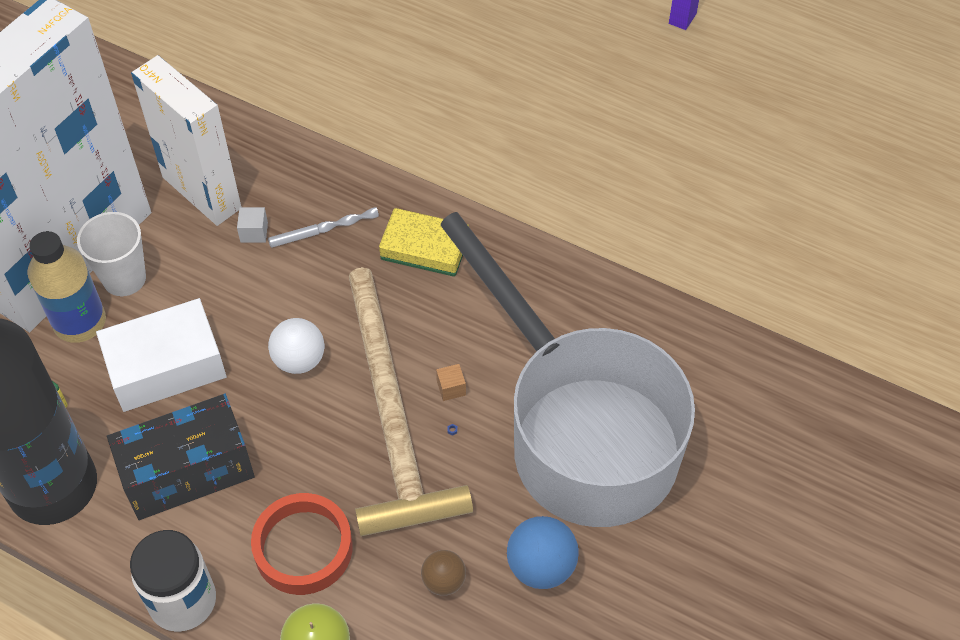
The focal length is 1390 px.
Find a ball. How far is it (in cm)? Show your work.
Location: (542, 552)
Edges: (543, 516), (543, 588)
Size in pixels = 588 - 516 = 72 px
Real size ~ 6.5 cm
Depth = focal length * real size / size in pixels = 1390 * 6.5 / 72 = 125.5 cm
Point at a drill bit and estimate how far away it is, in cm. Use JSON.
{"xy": [319, 228], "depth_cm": 152.2}
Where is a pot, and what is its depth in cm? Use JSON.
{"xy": [589, 410], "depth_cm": 140.4}
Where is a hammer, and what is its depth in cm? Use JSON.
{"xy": [395, 430], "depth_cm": 136.7}
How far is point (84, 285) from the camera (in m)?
1.39
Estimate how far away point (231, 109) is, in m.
1.63
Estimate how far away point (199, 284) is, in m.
1.49
